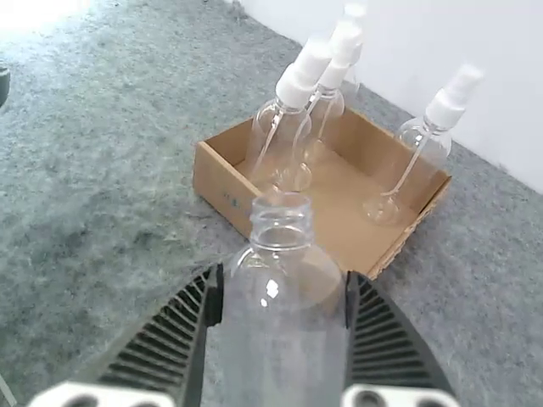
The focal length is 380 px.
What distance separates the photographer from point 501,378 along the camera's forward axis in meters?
0.310

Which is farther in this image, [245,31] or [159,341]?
[245,31]

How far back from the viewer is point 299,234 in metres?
0.131

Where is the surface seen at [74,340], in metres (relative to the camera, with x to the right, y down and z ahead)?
(-0.136, 0.090, 0.255)

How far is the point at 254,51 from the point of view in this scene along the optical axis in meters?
0.546

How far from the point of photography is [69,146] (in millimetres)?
368

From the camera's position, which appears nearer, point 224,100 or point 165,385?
point 165,385

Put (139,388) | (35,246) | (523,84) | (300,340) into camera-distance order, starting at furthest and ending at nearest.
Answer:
(523,84) > (35,246) > (300,340) > (139,388)

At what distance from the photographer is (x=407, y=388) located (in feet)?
0.263

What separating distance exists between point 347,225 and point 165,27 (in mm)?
391

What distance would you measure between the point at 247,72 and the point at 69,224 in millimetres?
305

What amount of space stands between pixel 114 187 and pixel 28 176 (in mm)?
71

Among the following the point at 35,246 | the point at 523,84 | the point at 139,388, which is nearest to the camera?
the point at 139,388

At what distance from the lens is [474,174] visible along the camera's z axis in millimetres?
470

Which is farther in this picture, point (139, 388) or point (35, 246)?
point (35, 246)

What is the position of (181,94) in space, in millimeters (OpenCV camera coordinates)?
(-117, -131, 459)

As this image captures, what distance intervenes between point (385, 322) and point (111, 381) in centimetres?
6.7

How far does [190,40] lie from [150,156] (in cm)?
23.7

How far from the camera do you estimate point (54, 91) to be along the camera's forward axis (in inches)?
16.22

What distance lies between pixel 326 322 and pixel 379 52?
49.0cm

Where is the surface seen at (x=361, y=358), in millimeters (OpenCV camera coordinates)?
(20, 37, 93)

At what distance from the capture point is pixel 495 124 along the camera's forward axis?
490 mm

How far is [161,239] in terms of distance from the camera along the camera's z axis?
317 mm
